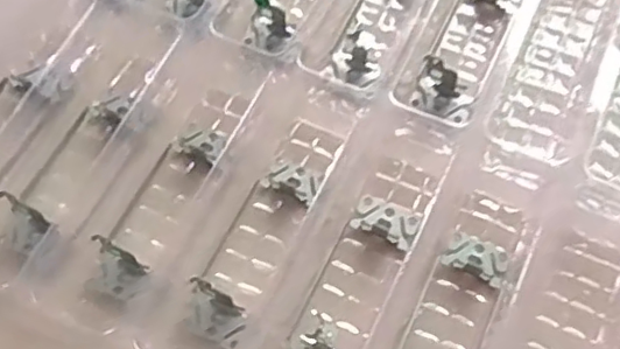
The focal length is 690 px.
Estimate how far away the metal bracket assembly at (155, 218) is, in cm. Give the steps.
Endpoints: (220, 131), (88, 296)
True size: about 10.6 cm
Size in pixels = sqrt((220 - 88)^2 + (296 - 131)^2) = 211 px
Depth = focal length * true size / size in pixels = 690 * 10.6 / 211 = 34.7 cm
